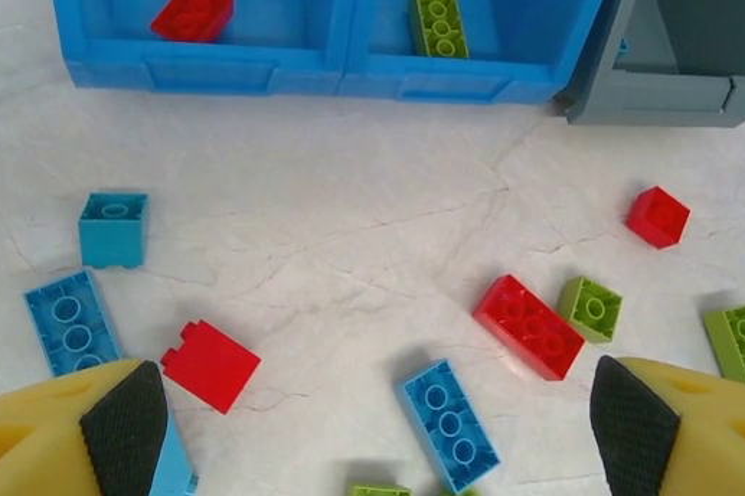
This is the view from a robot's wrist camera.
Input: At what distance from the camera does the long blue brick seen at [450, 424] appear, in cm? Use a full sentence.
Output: The long blue brick seen at [450, 424] has a depth from the camera of 31.9 cm.
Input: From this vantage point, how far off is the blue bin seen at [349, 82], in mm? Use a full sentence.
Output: In this image, the depth of the blue bin seen at [349, 82] is roughly 347 mm.
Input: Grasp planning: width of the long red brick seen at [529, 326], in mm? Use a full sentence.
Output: To fit around the long red brick seen at [529, 326], the fingers should spread 35 mm.
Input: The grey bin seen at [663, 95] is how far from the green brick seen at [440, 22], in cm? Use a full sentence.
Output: The real-world distance between the green brick seen at [440, 22] and the grey bin seen at [663, 95] is approximately 16.6 cm.
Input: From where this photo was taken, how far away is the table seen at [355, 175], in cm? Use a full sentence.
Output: Relative to the camera, the table seen at [355, 175] sits at a depth of 37.5 cm.
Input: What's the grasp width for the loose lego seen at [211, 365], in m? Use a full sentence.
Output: The true width of the loose lego seen at [211, 365] is 0.039 m.
